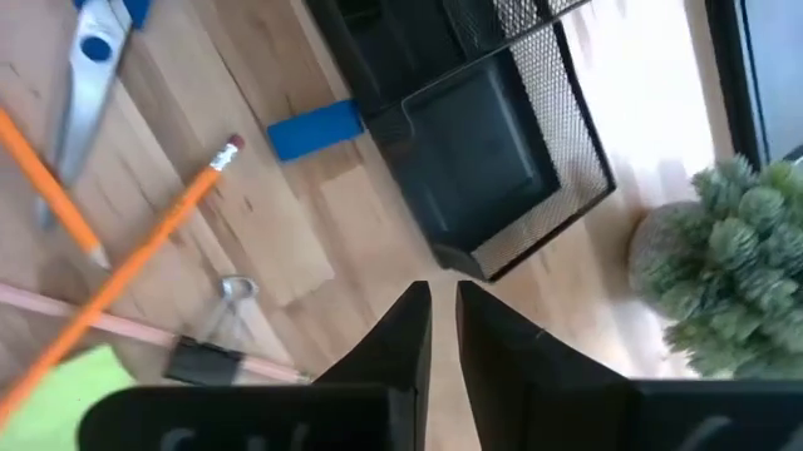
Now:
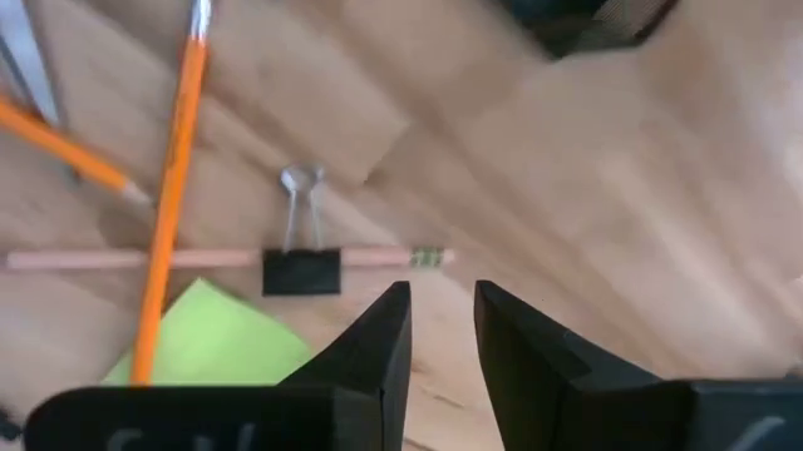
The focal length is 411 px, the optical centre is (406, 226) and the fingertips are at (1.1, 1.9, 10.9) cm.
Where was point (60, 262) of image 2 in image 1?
out of view
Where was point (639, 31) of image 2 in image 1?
[493, 275]
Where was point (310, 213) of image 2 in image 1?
[232, 318]
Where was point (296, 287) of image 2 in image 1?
[194, 375]
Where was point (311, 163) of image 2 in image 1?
[251, 280]
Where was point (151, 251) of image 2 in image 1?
[81, 307]
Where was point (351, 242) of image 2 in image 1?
[255, 352]
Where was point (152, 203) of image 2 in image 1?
[108, 268]
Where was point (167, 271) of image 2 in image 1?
[84, 328]
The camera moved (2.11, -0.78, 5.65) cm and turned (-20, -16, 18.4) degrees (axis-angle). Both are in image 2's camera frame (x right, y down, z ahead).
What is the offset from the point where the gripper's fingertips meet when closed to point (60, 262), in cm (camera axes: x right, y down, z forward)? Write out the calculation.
In image 1: out of view, so can't triangulate
Depth by eye ≈ 15.7 cm
Right of the camera ≈ -13.4 cm
Down from the camera ≈ 1.4 cm
From the fingertips = (right, down, depth) - fingertips = (-13.4, 1.4, 15.7) - (1.1, 1.9, 10.9) = (-14.5, -0.5, 4.8) cm
Would the fingertips close on that exact spot? no
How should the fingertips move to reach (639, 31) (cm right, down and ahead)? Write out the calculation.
In image 1: (493, 275)
Lens distortion: too large to triangulate
Depth by eye ≈ 17.9 cm
Right of the camera ≈ 10.3 cm
Down from the camera ≈ -8.6 cm
From the fingertips = (right, down, depth) - fingertips = (10.3, -8.6, 17.9) - (1.1, 1.9, 10.9) = (9.2, -10.5, 7.0) cm
Would the fingertips close on that exact spot? no
